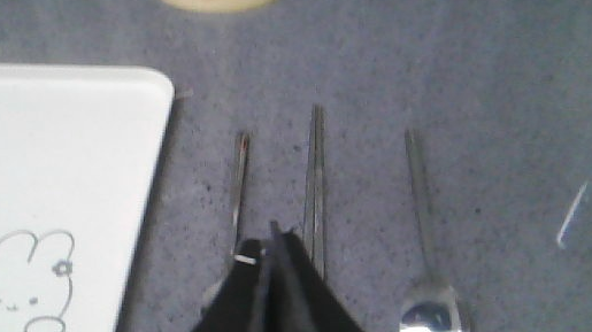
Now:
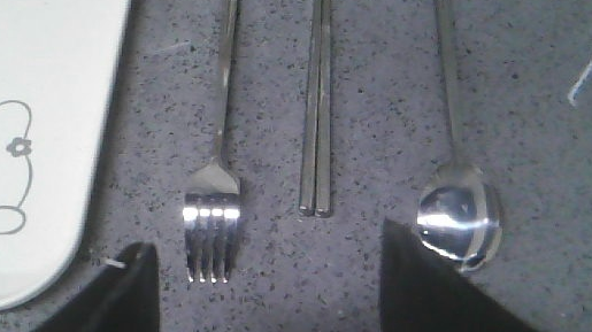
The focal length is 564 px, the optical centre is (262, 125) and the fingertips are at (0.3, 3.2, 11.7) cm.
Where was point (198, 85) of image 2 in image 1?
[213, 218]
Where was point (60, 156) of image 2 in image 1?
[96, 276]
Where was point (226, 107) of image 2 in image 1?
[236, 235]
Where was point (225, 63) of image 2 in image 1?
[236, 200]
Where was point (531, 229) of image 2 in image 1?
out of view
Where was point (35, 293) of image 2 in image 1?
out of view
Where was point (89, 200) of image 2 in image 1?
[119, 311]
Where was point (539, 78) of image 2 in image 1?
[498, 212]
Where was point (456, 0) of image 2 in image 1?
[426, 150]
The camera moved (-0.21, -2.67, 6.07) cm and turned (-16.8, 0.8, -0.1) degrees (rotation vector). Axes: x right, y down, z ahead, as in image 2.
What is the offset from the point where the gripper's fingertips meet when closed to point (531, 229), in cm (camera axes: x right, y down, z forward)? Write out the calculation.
In image 1: out of view, so can't triangulate
Estimated depth ≈ 25.4 cm
Right of the camera = (x - centre x) × depth / focal length = (531 - 262) × 25.4 / 564 = 12.1 cm
Down from the camera = (y - centre y) × depth / focal length = (229 - 125) × 25.4 / 564 = 4.7 cm
Offset = (right, down, depth) - fingertips = (12.1, 4.7, 25.4) - (0.3, 3.2, 11.7) = (11.8, 1.5, 13.7) cm
Between the fingers? no
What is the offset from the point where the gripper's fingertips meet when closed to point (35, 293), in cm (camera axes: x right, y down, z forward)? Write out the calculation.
In image 1: out of view, so can't triangulate
Estimated depth ≈ 22.5 cm
Right of the camera = (x - centre x) × depth / focal length = (35 - 262) × 22.5 / 564 = -9.1 cm
Down from the camera = (y - centre y) × depth / focal length = (293 - 125) × 22.5 / 564 = 6.7 cm
Offset = (right, down, depth) - fingertips = (-9.1, 6.7, 22.5) - (0.3, 3.2, 11.7) = (-9.4, 3.5, 10.8) cm
Between the fingers? no
